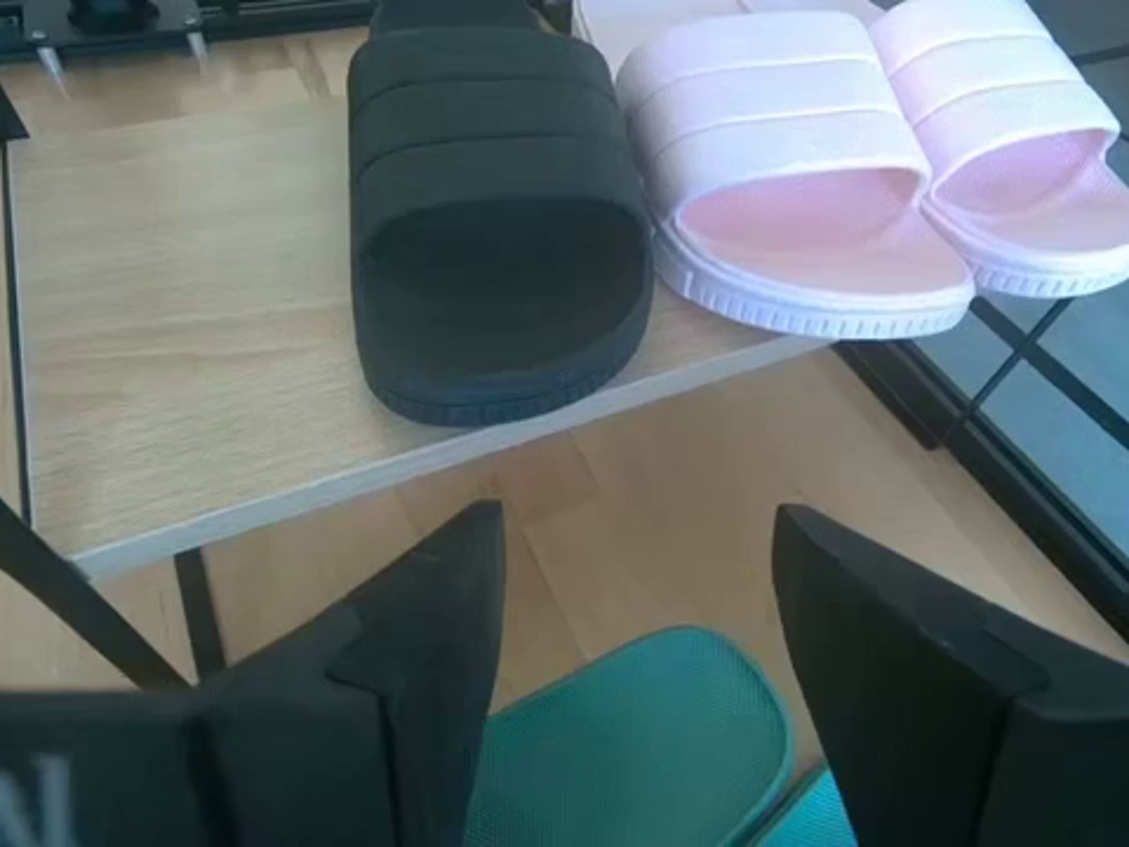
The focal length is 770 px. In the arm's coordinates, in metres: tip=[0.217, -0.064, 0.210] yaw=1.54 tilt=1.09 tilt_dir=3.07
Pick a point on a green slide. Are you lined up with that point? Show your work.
Green slide: at (636, 730)
Going straight down, the gripper lands: below the image
Offset right in the image ≈ 0.029 m
Offset up in the image ≈ 0.045 m
Image right, in the arm's axes = (cos(yaw), sin(yaw)) = (cos(1.54), sin(1.54)) = (0.031, 1.000)
Image up, in the arm's axes = (-sin(yaw), cos(yaw)) = (-1.000, 0.031)
Move = offset right × image right + offset up × image up = 0.029 × (0.031, 1.000) + 0.045 × (-1.000, 0.031) = (-0.044, 0.030) m
Target = tip + move = (0.217, -0.064) + (-0.044, 0.030) = (0.173, -0.034) m
Distance to move = √((-0.044)² + 0.030²) = 0.053 m
Lined up (within 0.02 m)? 0.053 ≥ 0.02, so no
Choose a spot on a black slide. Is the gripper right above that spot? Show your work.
Black slide: at (495, 215)
Going straight down, the gripper lands: below the image
Offset right in the image ≈ -0.030 m
Offset up in the image ≈ 0.127 m
Image right, in the arm's axes = (cos(yaw), sin(yaw)) = (cos(1.54), sin(1.54)) = (0.031, 1.000)
Image up, in the arm's axes = (-sin(yaw), cos(yaw)) = (-1.000, 0.031)
Move = offset right × image right + offset up × image up = -0.030 × (0.031, 1.000) + 0.127 × (-1.000, 0.031) = (-0.128, -0.026) m
Target = tip + move = (0.217, -0.064) + (-0.128, -0.026) = (0.089, -0.090) m
Distance to move = √((-0.128)² + (-0.026)²) = 0.131 m
Lined up (within 0.02 m)? 0.131 ≥ 0.02, so no
